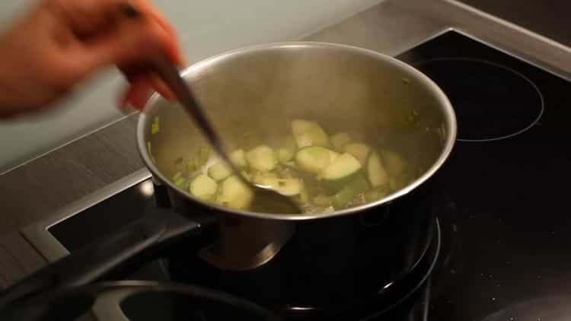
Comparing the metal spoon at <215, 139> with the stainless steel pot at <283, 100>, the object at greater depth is the stainless steel pot.
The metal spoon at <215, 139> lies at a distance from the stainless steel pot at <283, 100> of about 14.2 cm.
